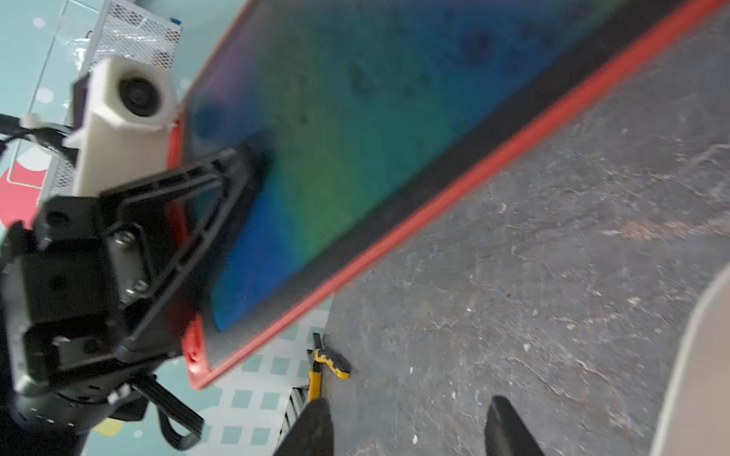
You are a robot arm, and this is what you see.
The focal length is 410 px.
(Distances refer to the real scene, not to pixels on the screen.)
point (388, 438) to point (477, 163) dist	40.8 cm
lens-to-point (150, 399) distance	22.4 cm
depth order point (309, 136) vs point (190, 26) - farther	point (190, 26)
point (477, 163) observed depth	10.3 cm
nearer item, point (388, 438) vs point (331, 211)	point (331, 211)
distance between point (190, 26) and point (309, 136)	65.7 cm
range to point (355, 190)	13.1 cm
